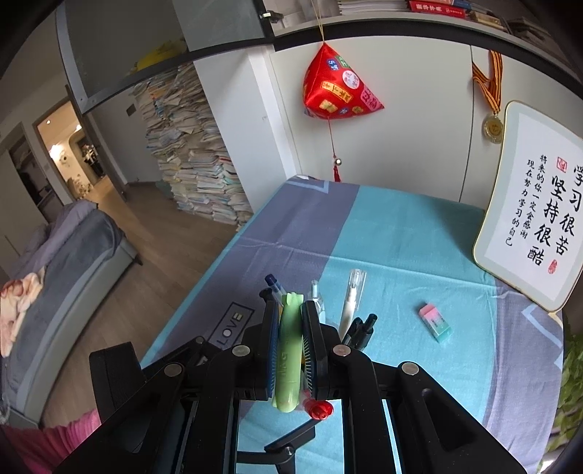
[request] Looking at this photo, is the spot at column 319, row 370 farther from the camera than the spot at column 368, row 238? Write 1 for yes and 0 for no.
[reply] 0
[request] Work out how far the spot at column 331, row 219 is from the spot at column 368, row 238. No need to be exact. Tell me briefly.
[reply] roughly 8 cm
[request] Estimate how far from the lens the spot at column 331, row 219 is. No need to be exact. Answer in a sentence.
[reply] It's about 37 cm away.
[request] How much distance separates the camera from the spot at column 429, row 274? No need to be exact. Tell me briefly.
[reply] 25 cm or so.
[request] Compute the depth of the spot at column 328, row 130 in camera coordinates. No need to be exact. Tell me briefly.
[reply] Somewhere near 56 cm.
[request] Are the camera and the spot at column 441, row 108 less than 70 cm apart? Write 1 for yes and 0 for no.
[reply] 1
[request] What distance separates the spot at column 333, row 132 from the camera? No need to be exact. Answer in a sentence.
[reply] The depth is 55 cm.
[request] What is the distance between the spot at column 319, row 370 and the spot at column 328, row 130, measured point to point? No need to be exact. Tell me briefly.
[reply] Just about 62 cm.
